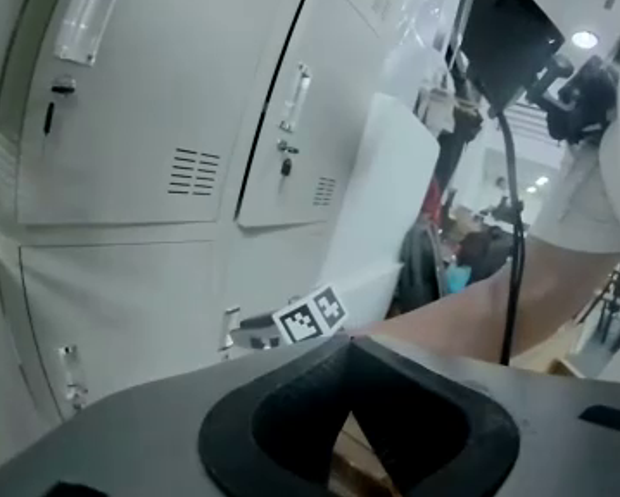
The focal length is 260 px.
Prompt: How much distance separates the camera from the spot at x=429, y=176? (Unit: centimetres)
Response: The spot at x=429, y=176 appears at a camera distance of 91 cm.

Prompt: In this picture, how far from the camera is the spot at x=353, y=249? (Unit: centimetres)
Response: In this image, the depth of the spot at x=353, y=249 is roughly 71 cm.

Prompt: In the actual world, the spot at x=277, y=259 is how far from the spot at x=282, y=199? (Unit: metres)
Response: The spot at x=282, y=199 lies at a distance from the spot at x=277, y=259 of about 0.14 m.

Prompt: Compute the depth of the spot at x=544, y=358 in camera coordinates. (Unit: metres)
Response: The camera is separated from the spot at x=544, y=358 by 0.76 m.

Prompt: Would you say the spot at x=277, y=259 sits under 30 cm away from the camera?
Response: nope

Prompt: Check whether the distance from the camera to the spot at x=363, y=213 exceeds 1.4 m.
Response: nope

